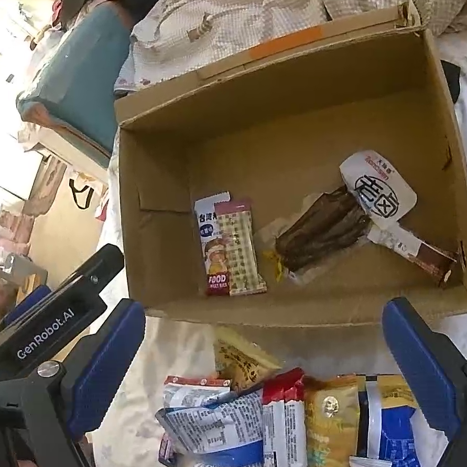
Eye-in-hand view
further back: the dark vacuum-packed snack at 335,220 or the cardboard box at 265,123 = cardboard box
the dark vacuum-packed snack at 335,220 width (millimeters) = 45
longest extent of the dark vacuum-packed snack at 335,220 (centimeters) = 9.1
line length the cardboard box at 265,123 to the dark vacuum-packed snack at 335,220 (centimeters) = 12.5
